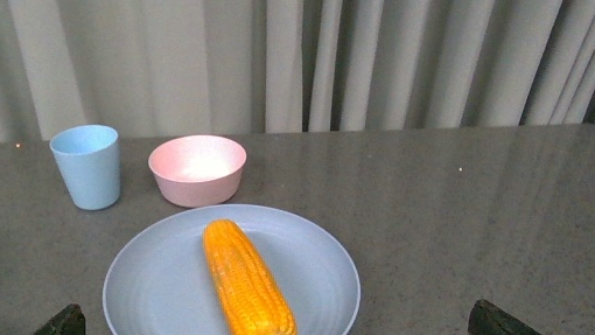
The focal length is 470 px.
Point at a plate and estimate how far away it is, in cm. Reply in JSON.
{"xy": [155, 311], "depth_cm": 40.9}
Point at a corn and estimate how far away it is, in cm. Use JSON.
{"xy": [246, 288], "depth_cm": 36.9}
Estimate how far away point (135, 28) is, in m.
0.645
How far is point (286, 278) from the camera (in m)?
0.441
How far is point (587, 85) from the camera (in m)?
0.692
